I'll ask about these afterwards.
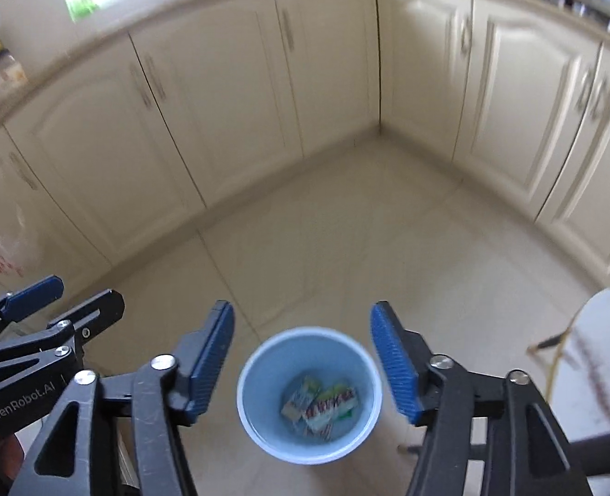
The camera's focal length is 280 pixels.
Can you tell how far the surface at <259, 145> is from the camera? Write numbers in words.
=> ninety-nine centimetres
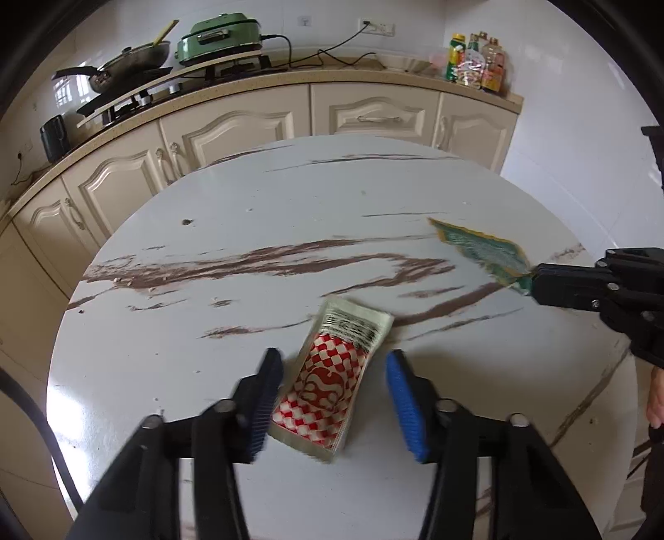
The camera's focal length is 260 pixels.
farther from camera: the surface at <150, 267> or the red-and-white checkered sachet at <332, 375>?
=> the surface at <150, 267>
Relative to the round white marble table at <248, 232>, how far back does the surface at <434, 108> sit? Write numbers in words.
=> forty-six centimetres
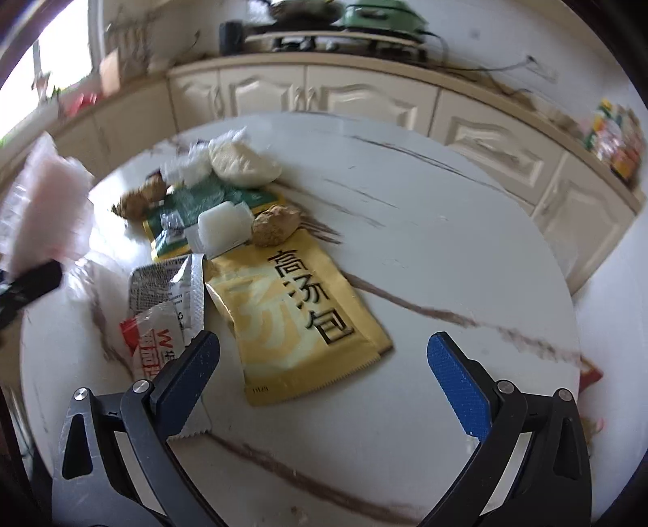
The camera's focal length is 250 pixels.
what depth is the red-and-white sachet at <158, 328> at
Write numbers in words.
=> twelve centimetres
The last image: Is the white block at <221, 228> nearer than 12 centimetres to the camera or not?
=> no
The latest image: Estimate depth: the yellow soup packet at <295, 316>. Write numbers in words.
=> fourteen centimetres
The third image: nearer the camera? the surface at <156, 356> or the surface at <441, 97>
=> the surface at <156, 356>
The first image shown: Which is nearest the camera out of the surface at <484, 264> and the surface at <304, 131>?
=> the surface at <484, 264>
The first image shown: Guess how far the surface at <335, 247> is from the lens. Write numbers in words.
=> ninety-four centimetres
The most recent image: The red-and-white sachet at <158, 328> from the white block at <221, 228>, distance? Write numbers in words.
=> eight centimetres
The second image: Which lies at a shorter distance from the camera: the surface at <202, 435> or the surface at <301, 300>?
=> the surface at <202, 435>
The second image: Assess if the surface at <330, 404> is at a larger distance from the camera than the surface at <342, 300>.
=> no
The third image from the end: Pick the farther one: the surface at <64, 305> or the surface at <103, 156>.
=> the surface at <64, 305>
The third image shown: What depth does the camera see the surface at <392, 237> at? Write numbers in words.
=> nineteen centimetres
